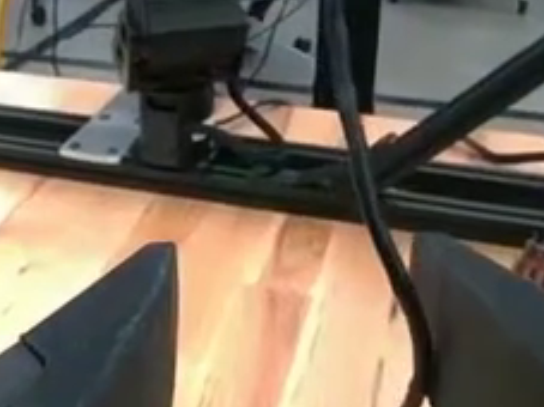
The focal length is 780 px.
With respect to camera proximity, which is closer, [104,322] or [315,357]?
[104,322]

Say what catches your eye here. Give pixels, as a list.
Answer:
- wire [418, 326]

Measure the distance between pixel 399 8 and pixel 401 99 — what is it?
38.97 inches

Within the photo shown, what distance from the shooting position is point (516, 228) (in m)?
0.530

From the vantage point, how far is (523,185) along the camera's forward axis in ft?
1.870

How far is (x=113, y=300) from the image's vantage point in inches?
3.23

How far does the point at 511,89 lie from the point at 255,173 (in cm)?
19.1

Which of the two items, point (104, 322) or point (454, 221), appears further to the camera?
point (454, 221)

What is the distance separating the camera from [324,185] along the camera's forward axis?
0.559 m

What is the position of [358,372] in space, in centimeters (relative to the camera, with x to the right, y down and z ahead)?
(4.6, 9.0, 42.8)

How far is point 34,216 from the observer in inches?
21.36

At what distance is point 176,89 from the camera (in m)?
0.559

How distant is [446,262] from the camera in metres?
0.098

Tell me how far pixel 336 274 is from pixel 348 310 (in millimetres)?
35

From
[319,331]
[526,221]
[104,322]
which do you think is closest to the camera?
[104,322]

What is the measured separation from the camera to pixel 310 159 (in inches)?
23.17

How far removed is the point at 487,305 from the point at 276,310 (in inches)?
15.28

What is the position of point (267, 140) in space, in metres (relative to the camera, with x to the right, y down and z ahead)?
(-0.004, -0.051, 0.614)
